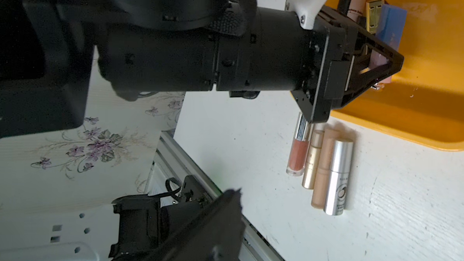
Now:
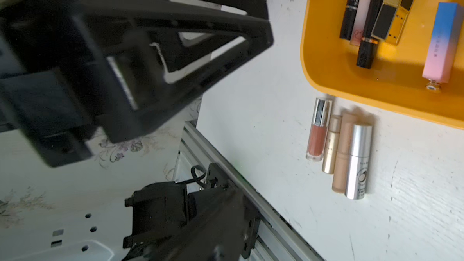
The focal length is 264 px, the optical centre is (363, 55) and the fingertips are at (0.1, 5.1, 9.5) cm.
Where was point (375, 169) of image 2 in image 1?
[354, 185]
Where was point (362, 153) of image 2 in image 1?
[342, 169]
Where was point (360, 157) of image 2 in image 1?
[340, 173]
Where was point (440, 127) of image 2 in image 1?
[417, 146]
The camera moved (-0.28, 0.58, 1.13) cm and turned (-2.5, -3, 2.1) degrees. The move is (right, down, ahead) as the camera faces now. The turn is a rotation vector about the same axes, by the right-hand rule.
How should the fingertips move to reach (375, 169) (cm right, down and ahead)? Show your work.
Same point in image 1: (354, 185)
Lens distortion: small
Without the rotation = (354, 185) rotated by (2.5, 3, -2.1) degrees = (372, 171)
Parallax in x = 372 − 375 = -3 px, too small to triangulate
Estimated depth ≈ 29.5 cm
Right of the camera ≈ 1.3 cm
Down from the camera ≈ 11.9 cm
From the fingertips = (right, down, depth) − fingertips = (1.3, 11.9, 29.5) − (0.1, 5.1, 9.5) = (1.2, 6.8, 20.0) cm
Between the fingers? no
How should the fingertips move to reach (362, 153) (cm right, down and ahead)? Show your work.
Same point in image 1: (342, 169)
Lens distortion: small
Without the rotation = (342, 169) rotated by (2.5, 3, -2.1) degrees = (360, 156)
Parallax in y = 156 − 153 = 3 px, too small to triangulate
Estimated depth ≈ 28.8 cm
Right of the camera ≈ -0.1 cm
Down from the camera ≈ 10.1 cm
From the fingertips = (right, down, depth) − fingertips = (-0.1, 10.1, 28.8) − (0.1, 5.1, 9.5) = (-0.2, 5.0, 19.3) cm
Between the fingers? no
